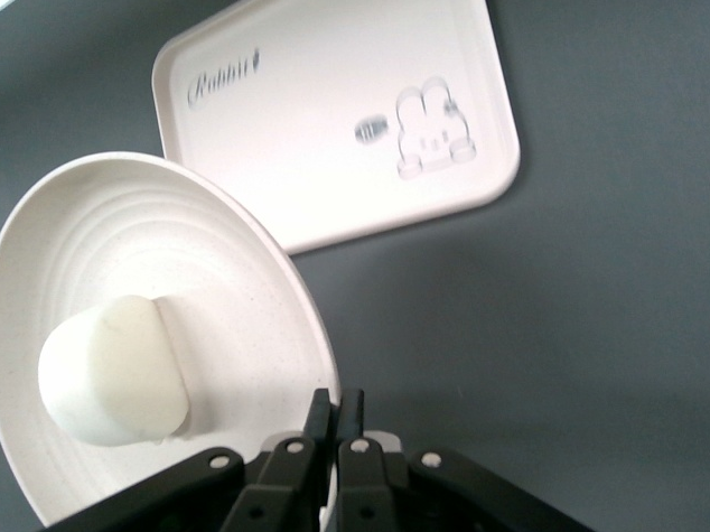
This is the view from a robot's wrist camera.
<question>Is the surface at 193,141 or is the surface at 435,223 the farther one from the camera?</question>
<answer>That's the surface at 193,141.</answer>
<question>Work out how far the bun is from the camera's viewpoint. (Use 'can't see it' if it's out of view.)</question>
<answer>It's about 15.9 centimetres away.</answer>
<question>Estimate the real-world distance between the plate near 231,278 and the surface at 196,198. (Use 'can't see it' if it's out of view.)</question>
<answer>They're about 3.6 centimetres apart.</answer>
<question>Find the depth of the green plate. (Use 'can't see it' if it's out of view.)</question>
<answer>can't see it</answer>
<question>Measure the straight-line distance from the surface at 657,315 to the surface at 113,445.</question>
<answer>They're about 30.4 centimetres apart.</answer>
